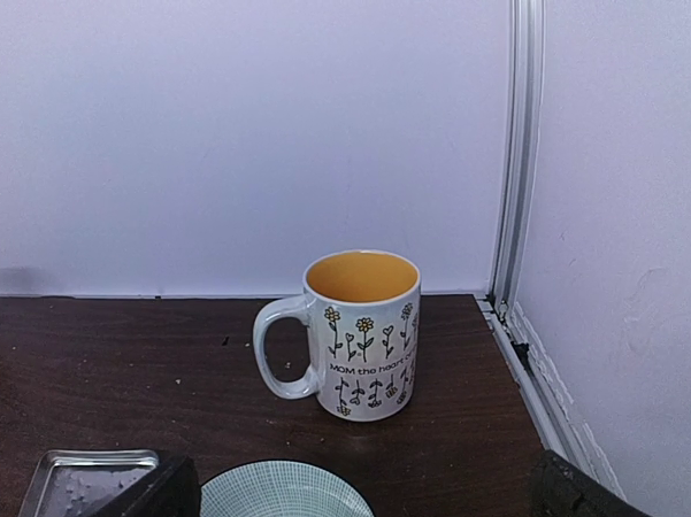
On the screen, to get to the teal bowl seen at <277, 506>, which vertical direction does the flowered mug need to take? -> down
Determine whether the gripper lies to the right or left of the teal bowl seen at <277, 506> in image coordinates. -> right
